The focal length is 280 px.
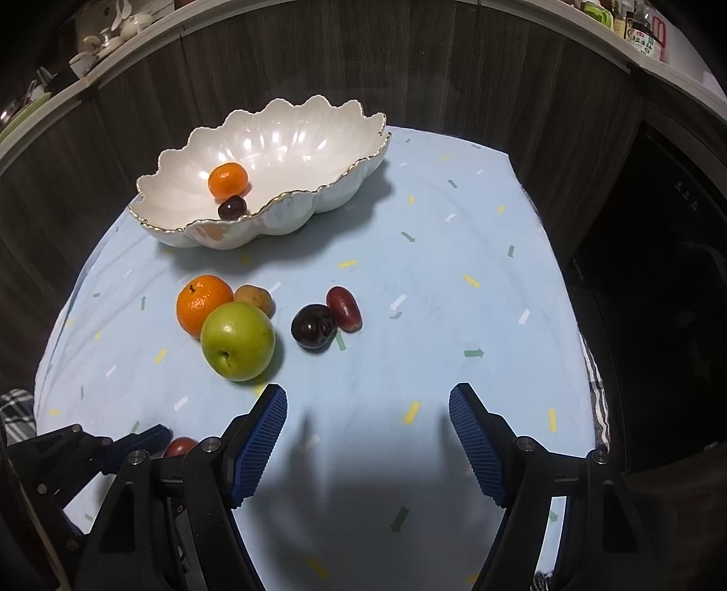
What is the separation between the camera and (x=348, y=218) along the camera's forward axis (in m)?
0.251

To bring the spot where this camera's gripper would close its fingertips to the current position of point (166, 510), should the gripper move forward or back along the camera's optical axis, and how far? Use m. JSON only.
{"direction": "back", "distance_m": 0.075}

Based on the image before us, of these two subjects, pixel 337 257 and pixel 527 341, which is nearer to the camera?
pixel 527 341

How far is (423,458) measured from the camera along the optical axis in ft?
0.459

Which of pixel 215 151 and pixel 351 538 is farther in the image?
pixel 215 151

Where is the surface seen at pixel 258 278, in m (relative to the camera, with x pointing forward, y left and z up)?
(0.215, 0.089, 0.028)

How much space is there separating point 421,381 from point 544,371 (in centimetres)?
8.7

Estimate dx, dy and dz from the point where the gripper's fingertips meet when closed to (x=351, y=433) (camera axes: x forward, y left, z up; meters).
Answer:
(0.021, 0.011, -0.032)

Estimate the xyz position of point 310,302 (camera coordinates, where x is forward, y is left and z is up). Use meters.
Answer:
(0.201, 0.041, 0.008)

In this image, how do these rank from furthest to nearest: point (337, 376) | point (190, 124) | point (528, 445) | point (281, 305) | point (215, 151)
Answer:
point (190, 124), point (215, 151), point (281, 305), point (337, 376), point (528, 445)

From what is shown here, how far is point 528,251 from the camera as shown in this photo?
21.9 centimetres

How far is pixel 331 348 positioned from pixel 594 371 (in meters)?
0.207

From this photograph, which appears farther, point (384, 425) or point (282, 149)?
point (282, 149)

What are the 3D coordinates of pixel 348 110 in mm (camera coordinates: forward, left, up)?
(282, 23, 252)

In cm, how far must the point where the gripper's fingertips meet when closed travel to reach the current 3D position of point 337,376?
4.5

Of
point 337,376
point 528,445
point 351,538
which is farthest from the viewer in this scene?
point 337,376

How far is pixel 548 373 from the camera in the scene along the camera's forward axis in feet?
0.526

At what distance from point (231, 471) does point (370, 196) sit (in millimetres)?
268

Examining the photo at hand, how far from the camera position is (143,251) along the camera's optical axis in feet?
0.776

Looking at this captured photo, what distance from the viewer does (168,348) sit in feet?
0.585

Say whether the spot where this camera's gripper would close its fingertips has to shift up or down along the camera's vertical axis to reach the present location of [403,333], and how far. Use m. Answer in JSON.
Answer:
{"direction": "up", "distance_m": 0.023}

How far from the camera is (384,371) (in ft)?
0.559

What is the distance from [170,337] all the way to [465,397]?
0.213 m

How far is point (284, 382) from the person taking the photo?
6.58 inches

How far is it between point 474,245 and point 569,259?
653 mm

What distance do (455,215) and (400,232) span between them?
0.062 metres

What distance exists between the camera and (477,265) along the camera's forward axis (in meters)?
0.214
